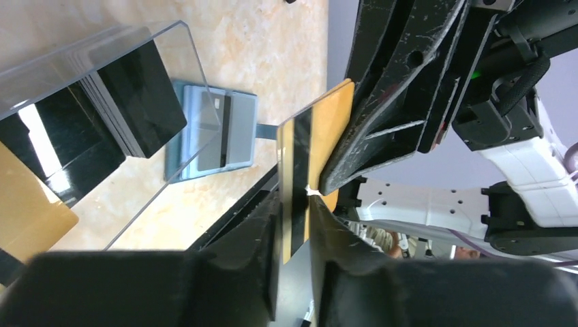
Given the surface at (256, 266) and the surface at (58, 23), return the one farther from the camera. I think the surface at (58, 23).
Given the surface at (449, 122) and the surface at (495, 195), return the one farther from the camera. I think the surface at (495, 195).
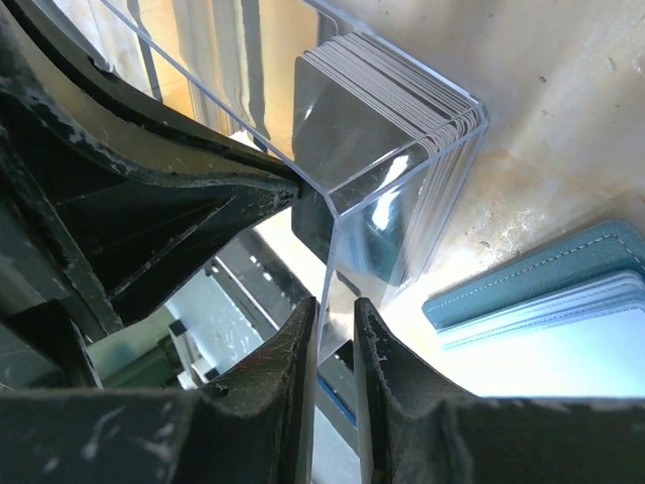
Given the surface at (420, 146) and the surface at (86, 135), return the one farther from the camera. I think the surface at (420, 146).
Given the surface at (530, 56) and the surface at (256, 171), return the one farther from the camera. I think the surface at (256, 171).
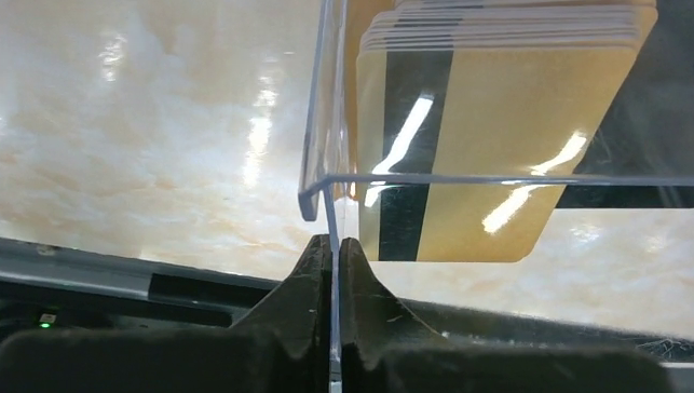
Given the surface at (187, 75) and the surface at (461, 120), return the one farther from the camera. I think the surface at (187, 75).
Given the surface at (48, 91) and the surface at (285, 220), return the one farther from the camera. I think the surface at (285, 220).
